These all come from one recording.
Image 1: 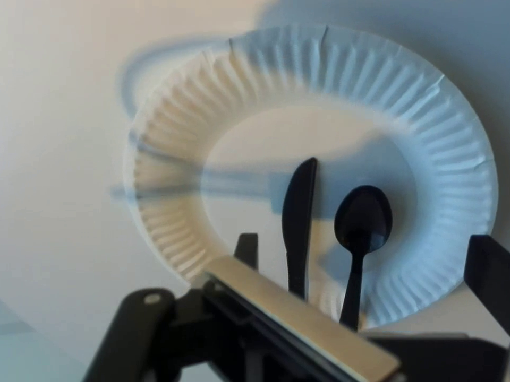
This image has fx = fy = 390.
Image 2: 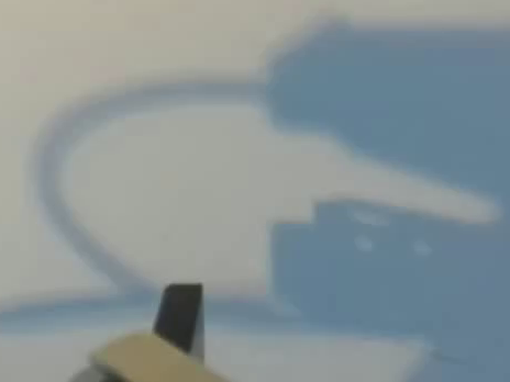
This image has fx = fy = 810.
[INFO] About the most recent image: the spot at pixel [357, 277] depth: 33 centimeters
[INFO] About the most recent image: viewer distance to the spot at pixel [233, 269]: 33 centimeters
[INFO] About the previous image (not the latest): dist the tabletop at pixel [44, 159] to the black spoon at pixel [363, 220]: 22 centimeters
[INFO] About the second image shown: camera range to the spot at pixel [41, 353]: 35 centimeters
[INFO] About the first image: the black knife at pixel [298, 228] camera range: 25 centimeters
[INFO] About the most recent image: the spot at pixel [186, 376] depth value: 11 centimeters
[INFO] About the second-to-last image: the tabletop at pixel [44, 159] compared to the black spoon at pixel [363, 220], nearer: the black spoon
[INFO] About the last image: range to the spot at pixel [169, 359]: 12 centimeters
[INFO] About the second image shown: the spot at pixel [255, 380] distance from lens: 35 centimeters
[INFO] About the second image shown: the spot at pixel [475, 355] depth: 34 centimeters
